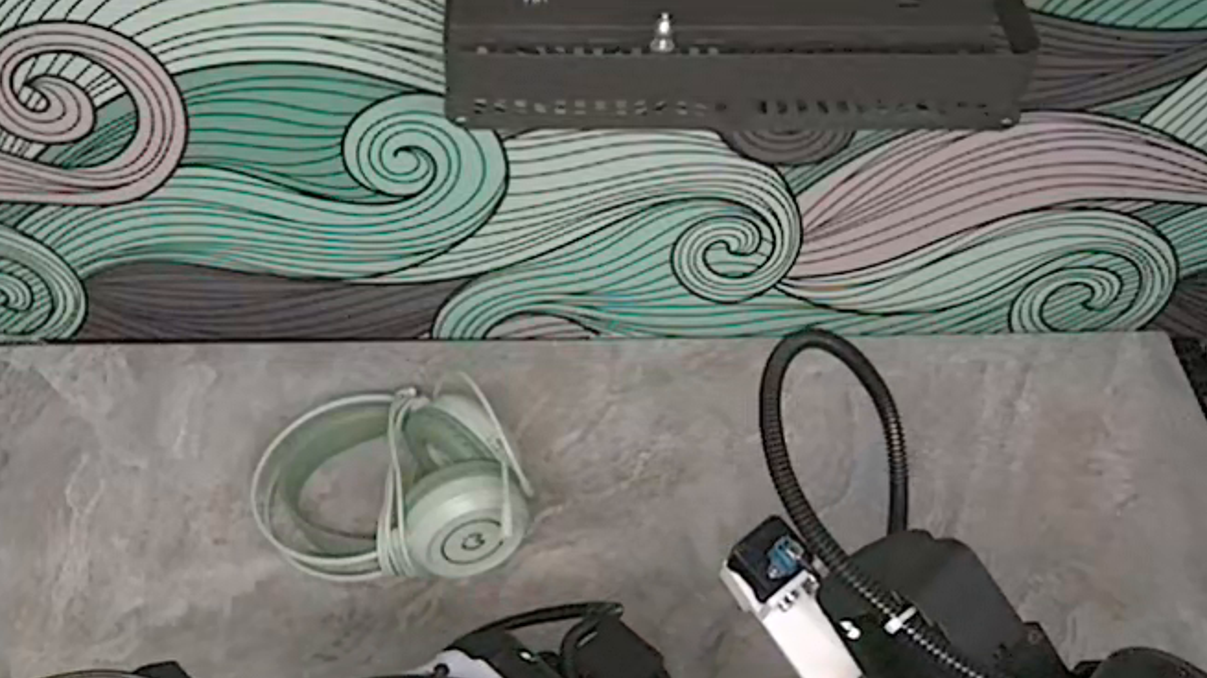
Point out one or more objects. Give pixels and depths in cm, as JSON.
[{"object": "mint green headphones", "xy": [406, 485], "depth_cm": 103.6}]
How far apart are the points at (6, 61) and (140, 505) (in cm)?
37.4
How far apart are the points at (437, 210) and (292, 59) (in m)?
0.185
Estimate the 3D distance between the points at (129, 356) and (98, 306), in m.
0.059
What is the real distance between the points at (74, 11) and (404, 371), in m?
0.409
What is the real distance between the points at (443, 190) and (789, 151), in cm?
30.1
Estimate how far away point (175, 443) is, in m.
1.173
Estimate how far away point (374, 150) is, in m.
1.144
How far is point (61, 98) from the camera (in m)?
1.099
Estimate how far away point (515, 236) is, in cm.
120.3
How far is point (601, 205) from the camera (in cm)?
118.7
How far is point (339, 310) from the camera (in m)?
1.256
